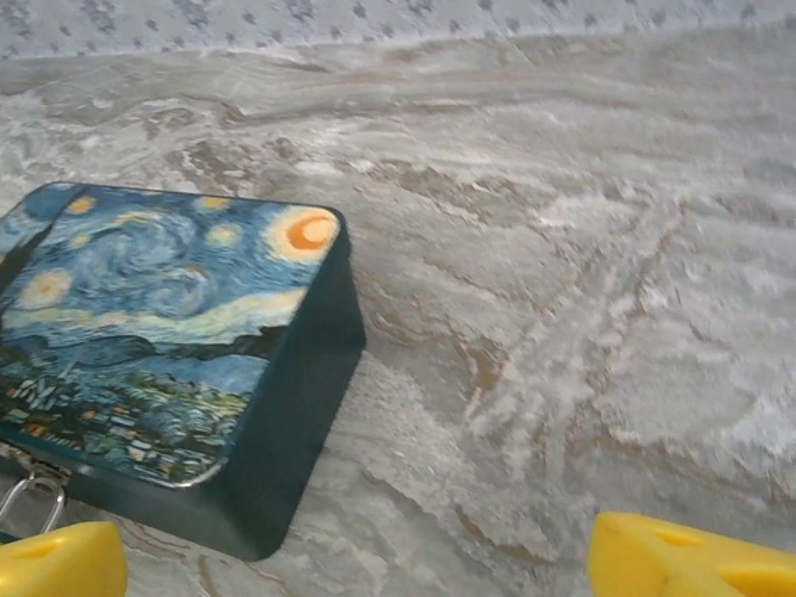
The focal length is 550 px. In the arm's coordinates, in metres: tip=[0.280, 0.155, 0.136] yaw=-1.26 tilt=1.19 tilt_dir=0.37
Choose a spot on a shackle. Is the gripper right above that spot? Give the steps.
Shackle: at (25, 501)
Where the gripper would land: below the image
Error right in the image ≈ -0.169 m
Error up in the image ≈ 0.078 m
Image right, in the arm's axes = (cos(yaw), sin(yaw)) = (cos(-1.26), sin(-1.26)) = (0.306, -0.952)
Image up, in the arm's axes = (-sin(yaw), cos(yaw)) = (0.952, 0.306)
Move = error right · image right + error up · image up = -0.169 · (0.306, -0.952) + 0.078 · (0.952, 0.306) = (0.023, 0.185) m
Target = tip + move = (0.280, 0.155) + (0.023, 0.185) = (0.303, 0.340) m
Distance to move = √(0.023² + 0.185²) = 0.186 m
Lined up (within 0.02 m)? 0.186 ≥ 0.02, so no
